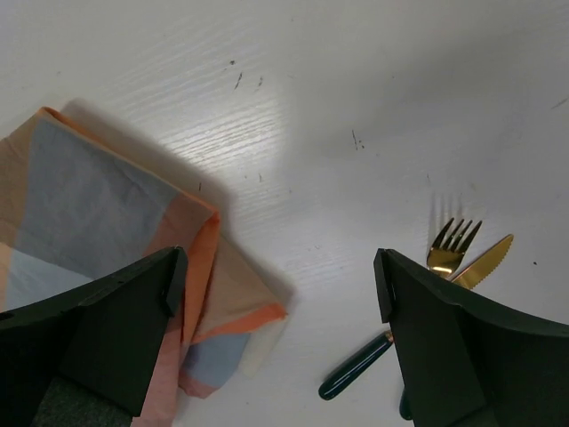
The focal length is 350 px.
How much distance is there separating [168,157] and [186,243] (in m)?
0.066

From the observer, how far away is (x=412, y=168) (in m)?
0.233

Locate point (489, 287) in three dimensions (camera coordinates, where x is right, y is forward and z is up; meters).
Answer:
(0.145, 0.254, -0.056)

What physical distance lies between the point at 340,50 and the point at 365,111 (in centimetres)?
4.0

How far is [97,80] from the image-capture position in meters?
0.237

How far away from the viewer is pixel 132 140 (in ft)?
0.818

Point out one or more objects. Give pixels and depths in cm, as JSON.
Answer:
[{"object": "gold fork", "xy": [452, 245], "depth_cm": 24.6}]

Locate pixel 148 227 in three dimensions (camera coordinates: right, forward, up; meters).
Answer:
(-0.096, 0.230, -0.011)

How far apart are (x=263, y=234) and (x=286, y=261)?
0.090ft

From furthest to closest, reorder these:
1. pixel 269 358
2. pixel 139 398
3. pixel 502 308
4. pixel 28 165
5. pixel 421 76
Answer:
pixel 269 358 > pixel 28 165 > pixel 421 76 > pixel 139 398 > pixel 502 308

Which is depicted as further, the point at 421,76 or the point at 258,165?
the point at 258,165

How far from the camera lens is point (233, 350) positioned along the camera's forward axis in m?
0.285

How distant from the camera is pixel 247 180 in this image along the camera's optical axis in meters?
0.250

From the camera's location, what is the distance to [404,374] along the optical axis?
0.389 feet

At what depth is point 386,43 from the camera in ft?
0.686

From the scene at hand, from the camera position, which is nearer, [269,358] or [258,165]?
[258,165]

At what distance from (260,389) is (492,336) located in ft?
0.965

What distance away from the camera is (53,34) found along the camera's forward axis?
23.0cm
